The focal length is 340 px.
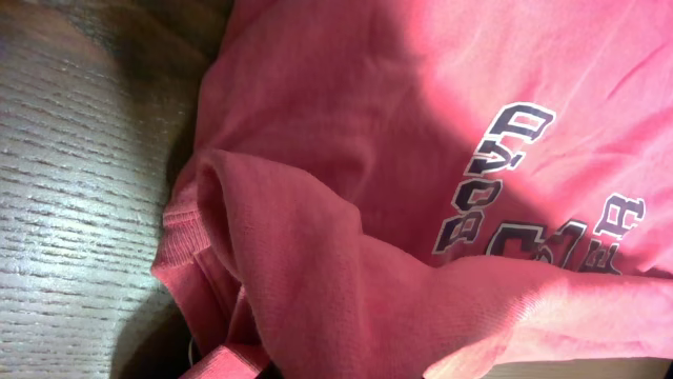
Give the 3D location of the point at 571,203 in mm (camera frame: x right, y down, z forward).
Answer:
(159, 9, 232)

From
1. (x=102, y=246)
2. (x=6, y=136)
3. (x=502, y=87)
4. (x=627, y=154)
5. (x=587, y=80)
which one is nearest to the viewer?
(x=6, y=136)

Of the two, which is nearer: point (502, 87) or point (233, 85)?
point (233, 85)

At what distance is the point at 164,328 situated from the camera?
0.286 feet

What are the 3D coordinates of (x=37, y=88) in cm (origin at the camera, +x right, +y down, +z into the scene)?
(-8.8, -3.0, 9.9)

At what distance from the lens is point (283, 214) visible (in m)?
0.09

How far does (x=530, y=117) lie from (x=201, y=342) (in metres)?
0.19

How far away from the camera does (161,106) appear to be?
0.11m

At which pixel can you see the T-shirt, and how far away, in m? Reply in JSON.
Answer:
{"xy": [547, 63], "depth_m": 0.173}

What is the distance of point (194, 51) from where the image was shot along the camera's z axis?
0.11 metres

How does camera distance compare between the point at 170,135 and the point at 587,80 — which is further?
the point at 587,80

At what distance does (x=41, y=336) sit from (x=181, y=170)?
7.6cm

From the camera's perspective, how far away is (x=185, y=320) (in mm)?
140

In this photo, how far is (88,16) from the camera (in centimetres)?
9.8

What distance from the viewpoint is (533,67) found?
170mm

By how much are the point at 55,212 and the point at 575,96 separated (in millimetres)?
250

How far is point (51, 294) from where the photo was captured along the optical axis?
11.7 centimetres

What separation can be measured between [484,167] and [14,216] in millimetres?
192
